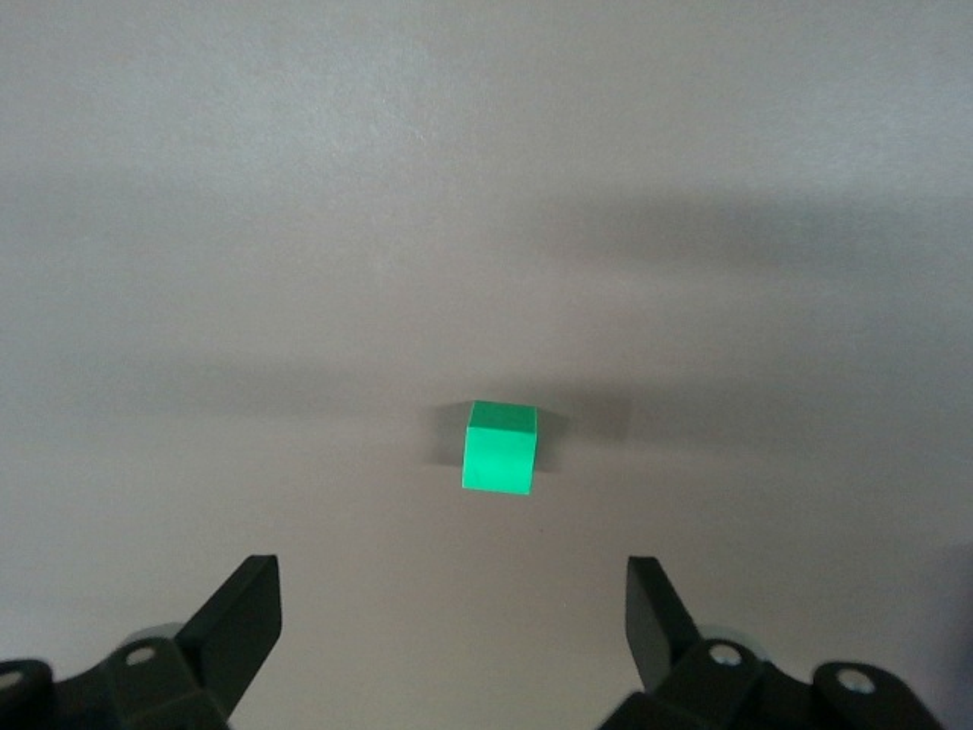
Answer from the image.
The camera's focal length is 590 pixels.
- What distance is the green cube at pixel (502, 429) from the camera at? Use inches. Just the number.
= 10.6
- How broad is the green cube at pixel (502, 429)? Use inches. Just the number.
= 1.3
